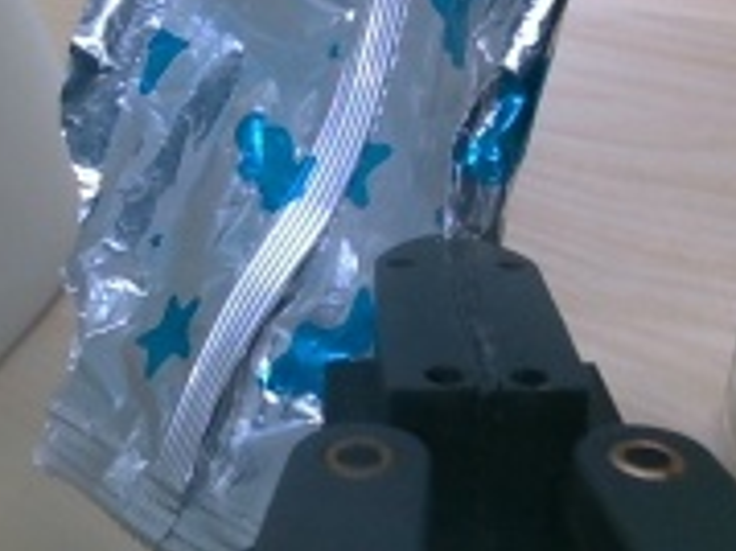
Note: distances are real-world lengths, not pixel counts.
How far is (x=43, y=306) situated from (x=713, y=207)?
0.676ft

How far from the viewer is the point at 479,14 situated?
4.84 inches

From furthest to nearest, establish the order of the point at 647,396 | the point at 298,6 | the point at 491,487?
1. the point at 647,396
2. the point at 298,6
3. the point at 491,487

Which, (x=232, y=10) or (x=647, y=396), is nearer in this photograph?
(x=232, y=10)

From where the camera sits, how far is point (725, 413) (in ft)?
0.72

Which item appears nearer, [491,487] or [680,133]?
[491,487]

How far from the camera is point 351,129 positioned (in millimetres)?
133

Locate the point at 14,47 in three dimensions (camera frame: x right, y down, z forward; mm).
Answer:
(-98, -63, 245)

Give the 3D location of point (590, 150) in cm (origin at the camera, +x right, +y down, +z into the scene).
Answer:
(7.1, -4.0, 28.7)

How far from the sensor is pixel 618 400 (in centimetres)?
22.7

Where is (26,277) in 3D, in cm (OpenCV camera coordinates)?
(-10.3, 0.0, 27.0)

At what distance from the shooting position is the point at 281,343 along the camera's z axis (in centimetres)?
13.5

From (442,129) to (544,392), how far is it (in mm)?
57

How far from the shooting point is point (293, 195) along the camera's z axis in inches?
5.36

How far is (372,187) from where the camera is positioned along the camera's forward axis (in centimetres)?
13.1

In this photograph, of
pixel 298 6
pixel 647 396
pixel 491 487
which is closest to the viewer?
pixel 491 487

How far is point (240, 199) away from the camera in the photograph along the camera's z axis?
14.0 cm

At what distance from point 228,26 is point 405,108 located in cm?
3.4

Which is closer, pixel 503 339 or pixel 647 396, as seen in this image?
pixel 503 339

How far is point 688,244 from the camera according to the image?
255 millimetres

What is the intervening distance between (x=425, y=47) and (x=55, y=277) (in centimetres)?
19.0

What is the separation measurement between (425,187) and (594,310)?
13.1cm

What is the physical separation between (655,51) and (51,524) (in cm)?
24.7
